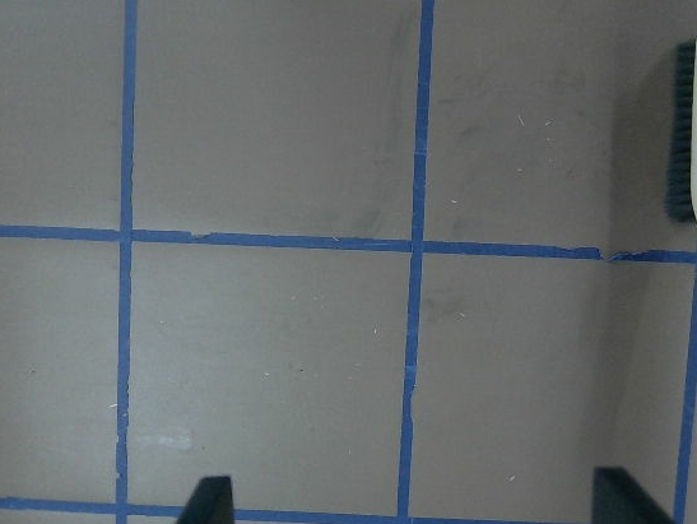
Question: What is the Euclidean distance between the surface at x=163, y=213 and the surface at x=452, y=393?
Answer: 28.5cm

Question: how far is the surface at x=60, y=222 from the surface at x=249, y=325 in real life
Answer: 17.9cm

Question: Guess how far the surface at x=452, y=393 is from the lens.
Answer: 49.6cm

